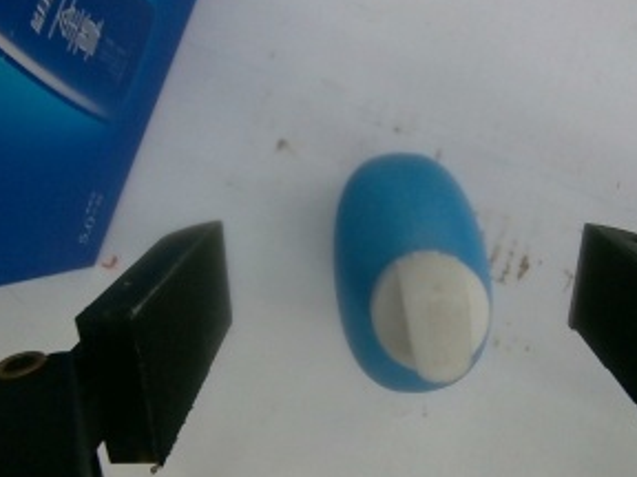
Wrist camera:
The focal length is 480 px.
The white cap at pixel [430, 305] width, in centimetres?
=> 3.2 centimetres
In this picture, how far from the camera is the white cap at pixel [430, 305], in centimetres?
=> 12.7 centimetres
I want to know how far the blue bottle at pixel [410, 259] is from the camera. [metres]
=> 0.139 metres
